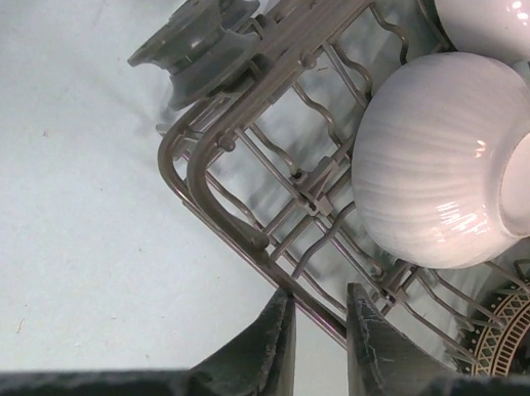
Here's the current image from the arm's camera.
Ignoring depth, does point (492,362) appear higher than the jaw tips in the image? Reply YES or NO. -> NO.
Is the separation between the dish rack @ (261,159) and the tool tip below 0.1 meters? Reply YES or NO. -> YES
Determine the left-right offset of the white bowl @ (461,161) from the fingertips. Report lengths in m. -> 0.061 meters right, more or less.
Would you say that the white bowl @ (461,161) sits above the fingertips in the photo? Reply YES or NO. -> YES.
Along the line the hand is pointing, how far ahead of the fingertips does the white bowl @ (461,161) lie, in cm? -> Still 6.9 centimeters.
